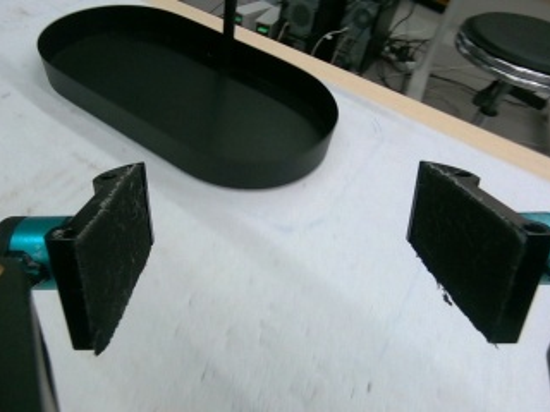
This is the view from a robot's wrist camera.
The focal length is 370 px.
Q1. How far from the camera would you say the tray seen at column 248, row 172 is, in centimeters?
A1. about 26.4 centimeters

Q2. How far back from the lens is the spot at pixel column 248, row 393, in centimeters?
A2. about 18.5 centimeters

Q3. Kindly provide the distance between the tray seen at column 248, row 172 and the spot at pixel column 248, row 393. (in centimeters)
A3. about 14.2 centimeters

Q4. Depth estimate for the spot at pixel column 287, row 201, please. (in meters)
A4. about 0.277 meters

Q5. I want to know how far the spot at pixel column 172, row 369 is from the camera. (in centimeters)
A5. about 18.6 centimeters

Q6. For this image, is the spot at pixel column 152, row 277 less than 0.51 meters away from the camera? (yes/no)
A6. yes

